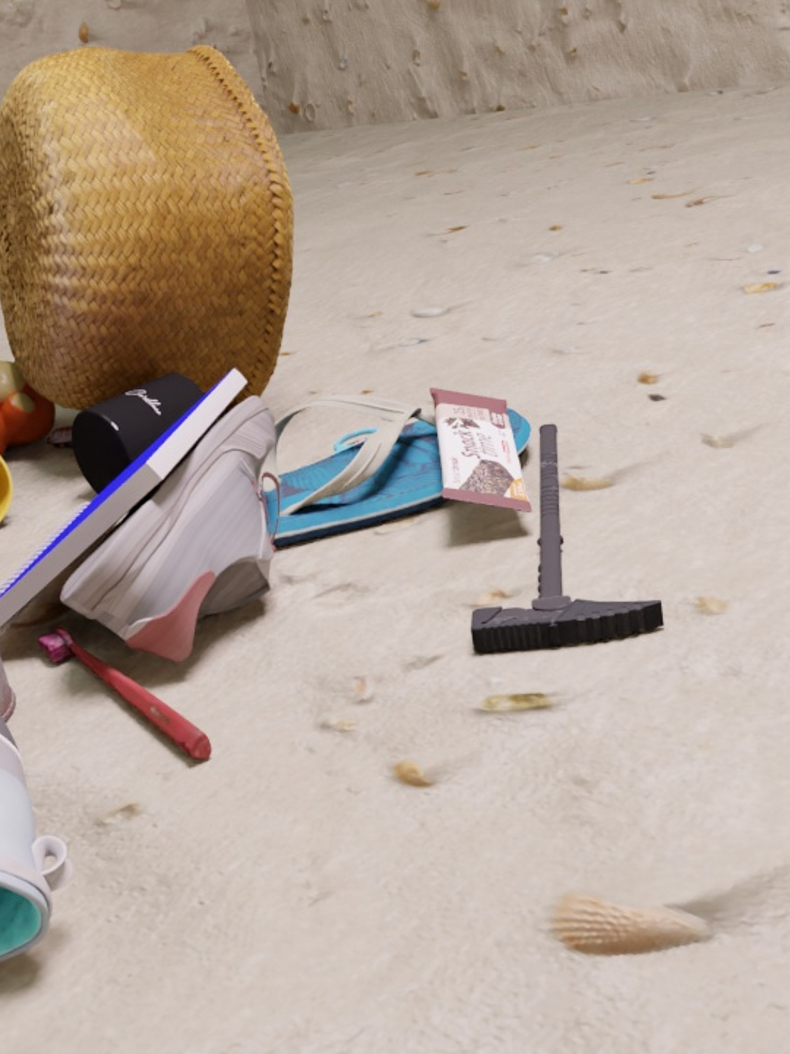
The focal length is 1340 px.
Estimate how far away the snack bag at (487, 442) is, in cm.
87.7
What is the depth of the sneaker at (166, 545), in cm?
81.6
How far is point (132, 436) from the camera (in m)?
0.999
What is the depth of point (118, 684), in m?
0.723
